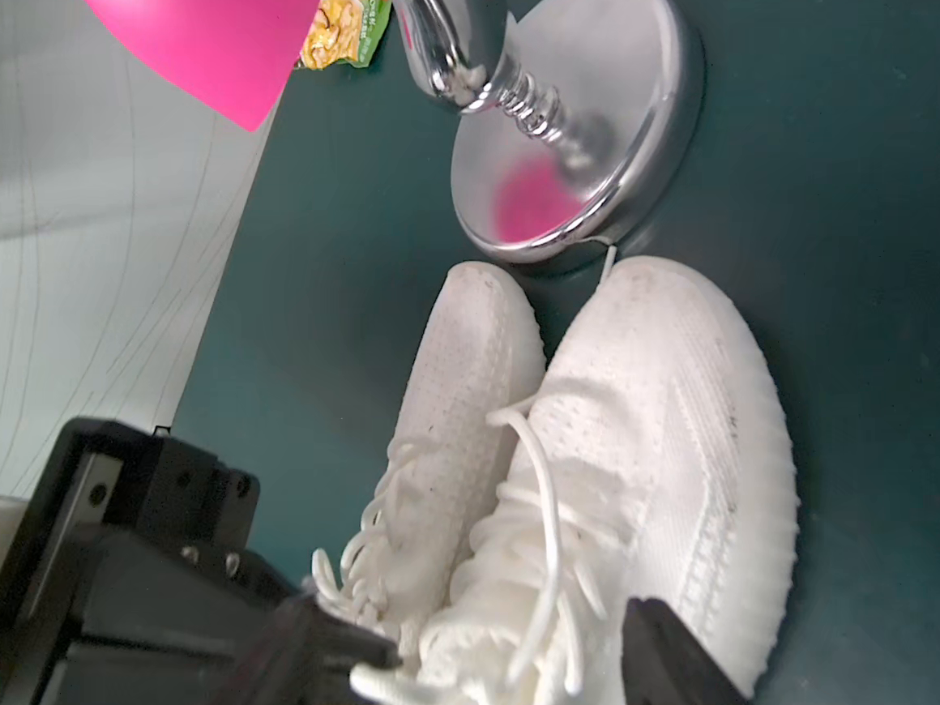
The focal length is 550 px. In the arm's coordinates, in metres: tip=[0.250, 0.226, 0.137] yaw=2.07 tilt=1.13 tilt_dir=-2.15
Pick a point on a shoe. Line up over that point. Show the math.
Shoe: pixel (651, 456)
Going straight down, the gripper lands at: (709, 627)
Offset right in the image ≈ -0.004 m
Offset up in the image ≈ 0.045 m
Image right, in the arm's axes = (cos(yaw), sin(yaw)) = (cos(2.07), sin(2.07)) = (-0.479, 0.878)
Image up, in the arm's axes = (-sin(yaw), cos(yaw)) = (-0.878, -0.479)
Move = offset right × image right + offset up × image up = -0.004 × (-0.479, 0.878) + 0.045 × (-0.878, -0.479) = (-0.038, -0.025) m
Target = tip + move = (0.250, 0.226) + (-0.038, -0.025) = (0.212, 0.201) m
Distance to move = √((-0.038)² + (-0.025)²) = 0.045 m
Lined up before moving (within 0.02 m)? 0.045 ≥ 0.02, so no
